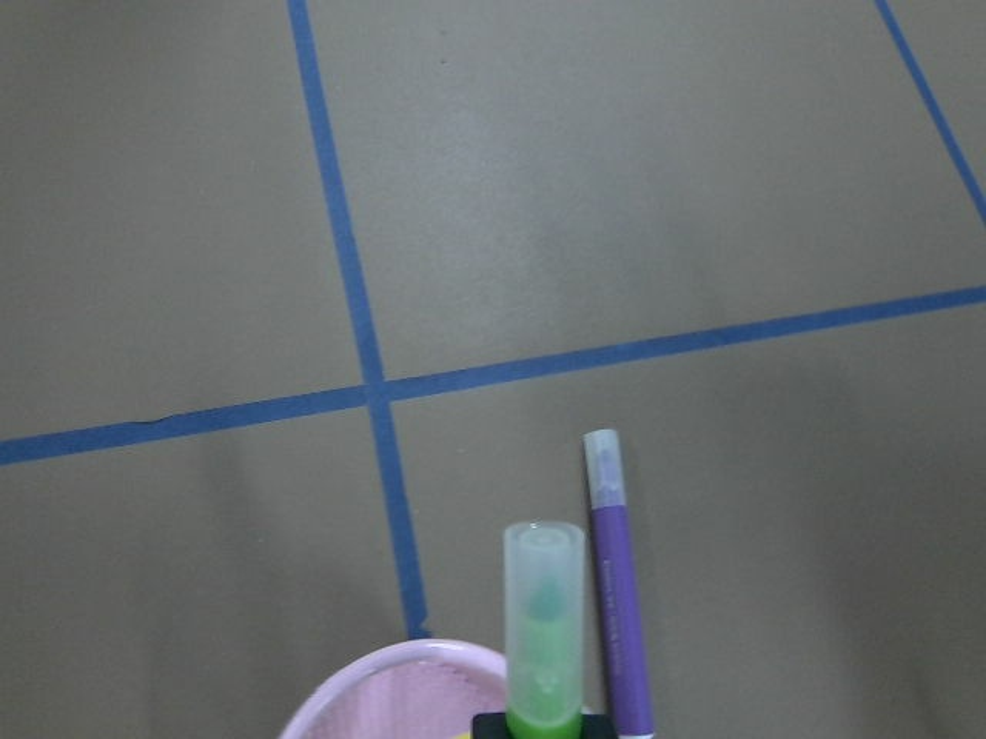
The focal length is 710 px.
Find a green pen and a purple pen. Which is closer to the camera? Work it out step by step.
Green pen: pixel (546, 550), depth ≈ 15.1 cm
Purple pen: pixel (627, 681), depth ≈ 29.8 cm
Comparison: 15.1 < 29.8
Answer: green pen
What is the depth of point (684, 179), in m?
0.41
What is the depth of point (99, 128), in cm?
34.8
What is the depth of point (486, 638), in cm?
30.5
